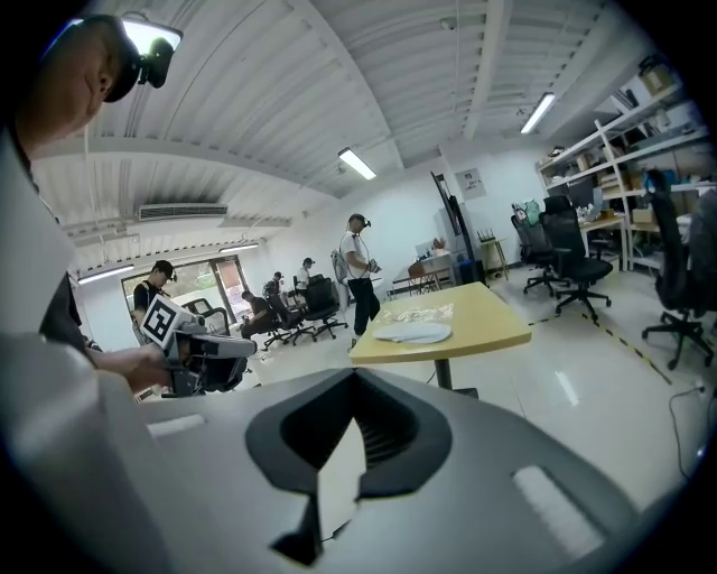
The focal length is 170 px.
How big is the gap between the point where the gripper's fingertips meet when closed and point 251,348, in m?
0.221

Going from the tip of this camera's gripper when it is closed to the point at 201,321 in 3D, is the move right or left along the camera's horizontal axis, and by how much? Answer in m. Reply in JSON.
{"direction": "left", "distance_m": 0.280}

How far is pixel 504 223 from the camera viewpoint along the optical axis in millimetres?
2587

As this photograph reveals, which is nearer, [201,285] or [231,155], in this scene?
[231,155]

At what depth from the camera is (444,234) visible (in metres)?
2.926

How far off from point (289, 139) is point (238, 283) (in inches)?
176.83

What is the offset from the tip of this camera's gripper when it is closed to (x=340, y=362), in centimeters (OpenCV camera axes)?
(-20.4, 90.1, 184.8)

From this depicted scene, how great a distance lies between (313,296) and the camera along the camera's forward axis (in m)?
3.046

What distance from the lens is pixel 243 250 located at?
4799 mm

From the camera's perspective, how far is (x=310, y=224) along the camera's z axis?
178.87 inches

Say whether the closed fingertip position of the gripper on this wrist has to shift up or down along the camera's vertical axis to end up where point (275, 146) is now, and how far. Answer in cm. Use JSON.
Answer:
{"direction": "up", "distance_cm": 191.6}

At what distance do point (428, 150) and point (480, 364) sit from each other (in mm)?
4045

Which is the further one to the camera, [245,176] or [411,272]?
[245,176]

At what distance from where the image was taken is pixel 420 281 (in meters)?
3.459

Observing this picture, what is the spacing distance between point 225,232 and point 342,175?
10.912 ft

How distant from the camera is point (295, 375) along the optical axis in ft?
6.285

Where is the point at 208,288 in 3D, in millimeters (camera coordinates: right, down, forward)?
(-4269, 116, 3956)

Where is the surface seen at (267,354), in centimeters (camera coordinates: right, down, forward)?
(-164.3, 128.2, 275.0)

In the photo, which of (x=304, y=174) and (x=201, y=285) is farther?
(x=201, y=285)

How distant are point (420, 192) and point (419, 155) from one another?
0.873m

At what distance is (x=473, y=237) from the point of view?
9.304 ft

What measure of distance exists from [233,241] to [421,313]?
227.17 inches

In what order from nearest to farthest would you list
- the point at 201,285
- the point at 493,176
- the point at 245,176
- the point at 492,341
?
the point at 492,341 < the point at 245,176 < the point at 493,176 < the point at 201,285

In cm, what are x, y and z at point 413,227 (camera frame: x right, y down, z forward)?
(124.0, -126.3, 349.5)

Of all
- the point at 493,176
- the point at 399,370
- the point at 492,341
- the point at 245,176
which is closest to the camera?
the point at 492,341

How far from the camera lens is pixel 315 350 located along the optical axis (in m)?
2.456

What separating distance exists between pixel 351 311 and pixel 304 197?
9.555ft
